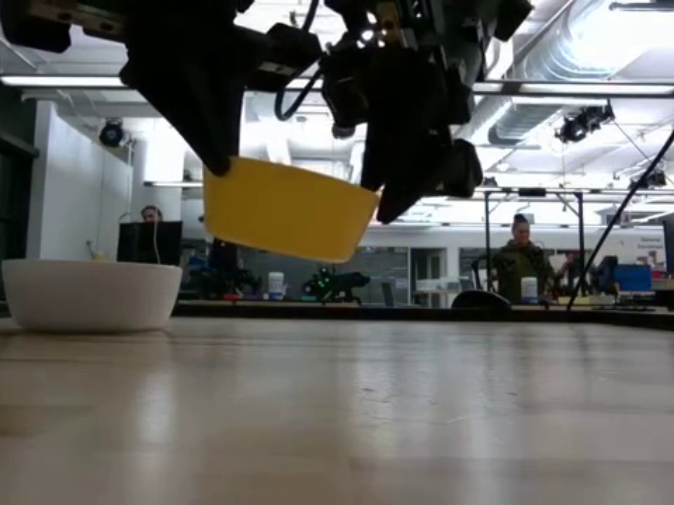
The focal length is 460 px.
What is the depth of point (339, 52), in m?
0.329
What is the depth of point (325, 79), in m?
0.348
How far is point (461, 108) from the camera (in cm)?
32.1
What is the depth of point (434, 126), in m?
0.337
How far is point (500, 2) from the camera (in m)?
0.343
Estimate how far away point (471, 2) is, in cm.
32.4
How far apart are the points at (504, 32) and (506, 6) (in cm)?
2.4
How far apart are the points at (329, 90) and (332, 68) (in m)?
0.016
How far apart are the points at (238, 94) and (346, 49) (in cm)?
10.5
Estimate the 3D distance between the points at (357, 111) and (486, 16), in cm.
11.2
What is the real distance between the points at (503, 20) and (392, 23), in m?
0.155
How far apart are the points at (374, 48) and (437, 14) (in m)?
0.090
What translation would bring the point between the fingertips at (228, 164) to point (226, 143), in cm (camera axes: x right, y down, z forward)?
0.0, -1.1, -0.5
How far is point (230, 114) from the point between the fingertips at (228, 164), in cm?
2.9
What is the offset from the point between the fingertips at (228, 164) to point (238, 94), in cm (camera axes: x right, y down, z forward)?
0.5, -4.2, 0.5
